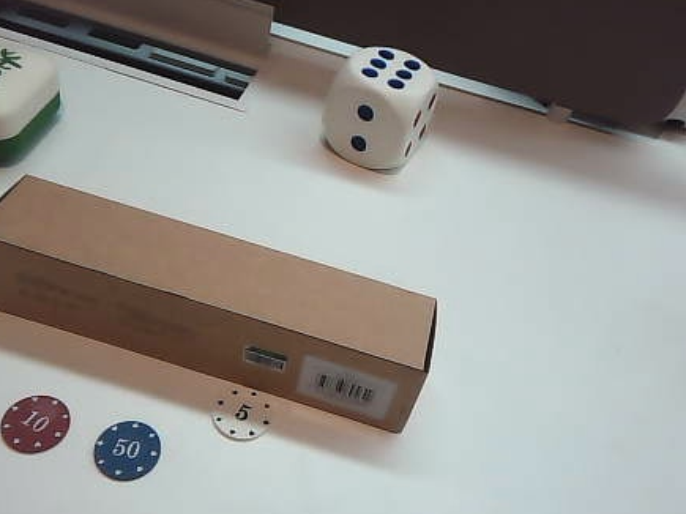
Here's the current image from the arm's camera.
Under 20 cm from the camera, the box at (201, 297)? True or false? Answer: false
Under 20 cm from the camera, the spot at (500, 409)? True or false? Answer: false
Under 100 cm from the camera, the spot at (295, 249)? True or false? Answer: true
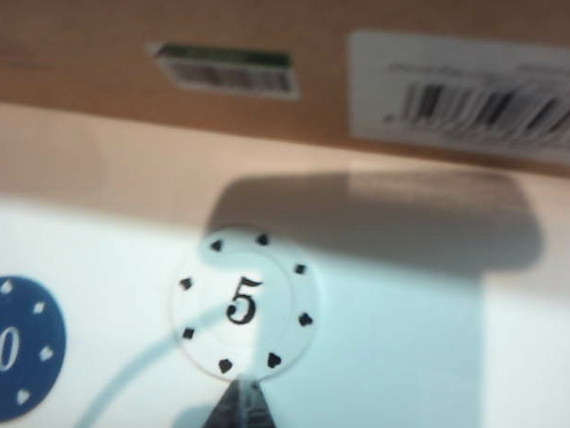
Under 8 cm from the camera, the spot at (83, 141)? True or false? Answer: false
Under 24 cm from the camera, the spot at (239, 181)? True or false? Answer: true
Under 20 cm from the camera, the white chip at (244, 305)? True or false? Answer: true
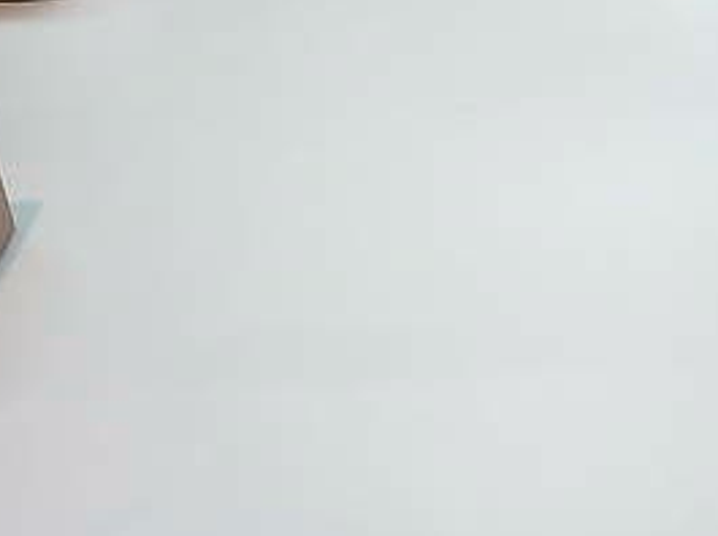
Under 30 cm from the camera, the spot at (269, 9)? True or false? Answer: false
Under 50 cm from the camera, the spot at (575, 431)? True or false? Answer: true
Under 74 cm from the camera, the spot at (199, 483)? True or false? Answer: true
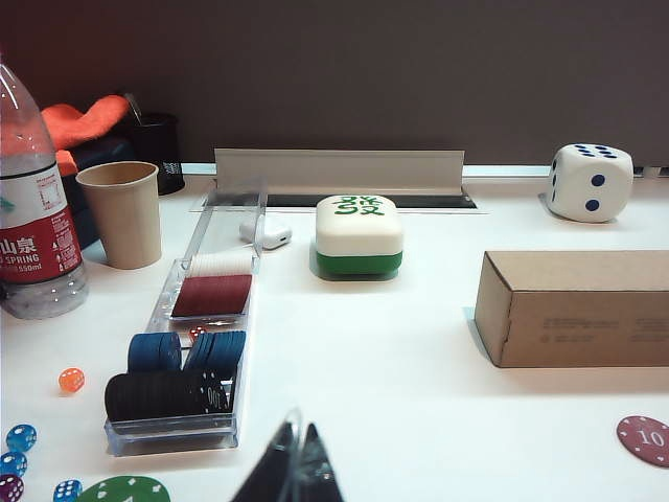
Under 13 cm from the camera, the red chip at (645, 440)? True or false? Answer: false
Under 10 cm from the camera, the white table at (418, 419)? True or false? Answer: false
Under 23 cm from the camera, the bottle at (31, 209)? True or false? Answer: false
